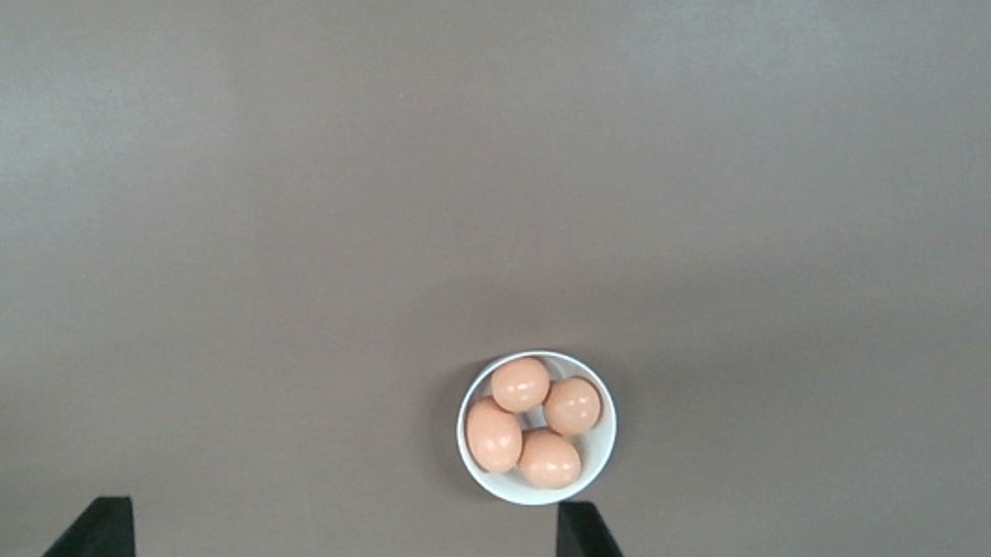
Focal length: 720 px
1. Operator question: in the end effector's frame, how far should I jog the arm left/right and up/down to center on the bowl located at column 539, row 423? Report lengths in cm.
12.3 cm right and 11.7 cm down
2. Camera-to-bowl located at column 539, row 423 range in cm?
55.9 cm
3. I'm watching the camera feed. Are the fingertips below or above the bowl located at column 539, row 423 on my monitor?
below
